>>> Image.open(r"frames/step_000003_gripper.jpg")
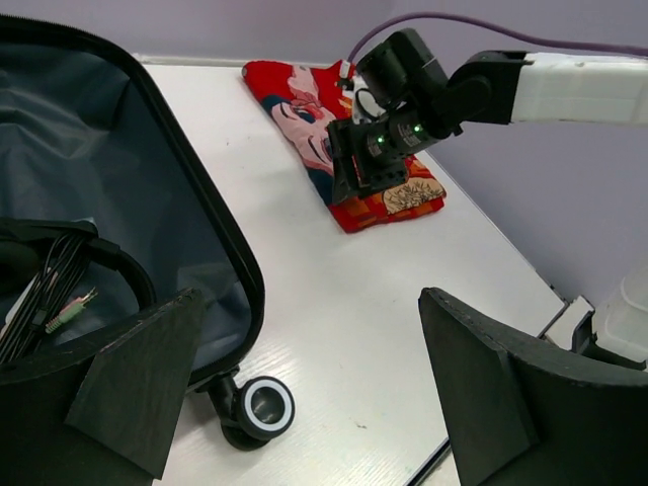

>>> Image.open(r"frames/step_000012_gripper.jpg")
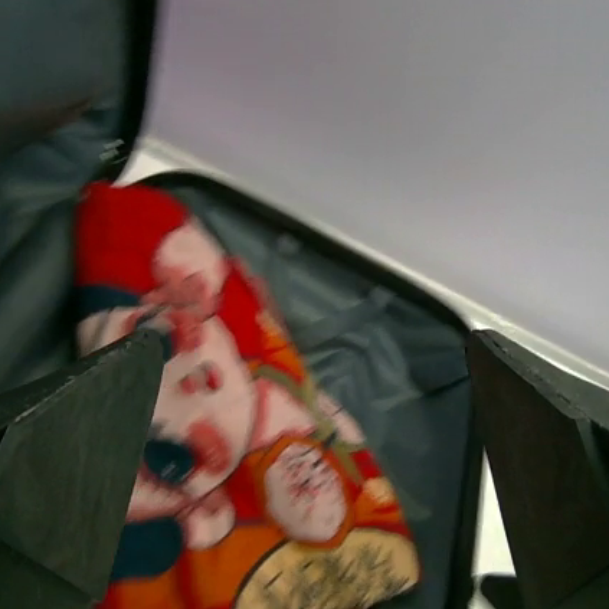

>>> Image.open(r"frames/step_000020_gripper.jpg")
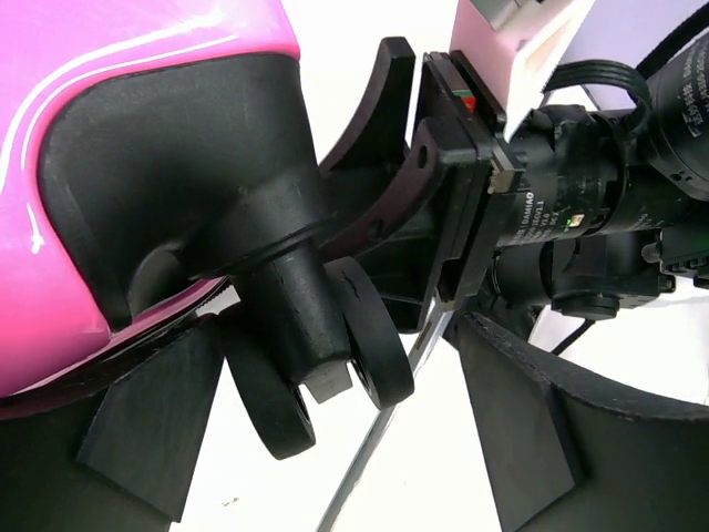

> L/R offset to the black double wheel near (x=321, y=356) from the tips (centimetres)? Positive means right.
-0.4
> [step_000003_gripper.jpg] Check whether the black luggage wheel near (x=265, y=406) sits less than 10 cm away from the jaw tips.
no
